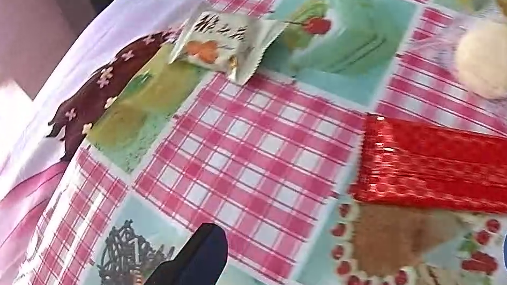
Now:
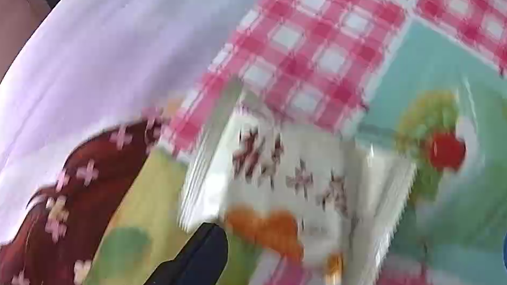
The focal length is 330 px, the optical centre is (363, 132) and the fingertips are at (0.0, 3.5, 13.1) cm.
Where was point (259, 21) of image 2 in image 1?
out of view
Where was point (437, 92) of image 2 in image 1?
[314, 0]
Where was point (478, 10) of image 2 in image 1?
out of view
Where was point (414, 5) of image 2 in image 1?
out of view
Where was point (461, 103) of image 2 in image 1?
[330, 3]
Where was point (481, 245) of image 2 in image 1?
[338, 72]
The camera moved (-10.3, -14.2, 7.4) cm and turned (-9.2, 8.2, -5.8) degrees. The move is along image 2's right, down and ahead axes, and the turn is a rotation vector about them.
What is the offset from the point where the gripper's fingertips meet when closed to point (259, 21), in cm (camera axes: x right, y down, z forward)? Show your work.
In image 1: out of view, so can't triangulate
Estimated depth: about 15.7 cm
Right of the camera: about -5.4 cm
Down from the camera: about -5.7 cm
Offset = (right, down, depth) - fingertips = (-5.4, -5.7, 15.7) - (0.0, 3.5, 13.1) = (-5.4, -9.2, 2.6) cm
Between the fingers? no
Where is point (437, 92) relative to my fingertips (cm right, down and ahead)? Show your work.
In image 1: (314, 0)
Lens distortion: too large to triangulate
Estimated depth: about 16.5 cm
Right of the camera = (x - centre x) * depth / focal length = (437 - 363) * 16.5 / 330 = 3.7 cm
Down from the camera = (y - centre y) * depth / focal length = (92 - 132) * 16.5 / 330 = -2.0 cm
Offset = (right, down, depth) - fingertips = (3.7, -2.0, 16.5) - (0.0, 3.5, 13.1) = (3.7, -5.5, 3.4) cm
Between the fingers? no
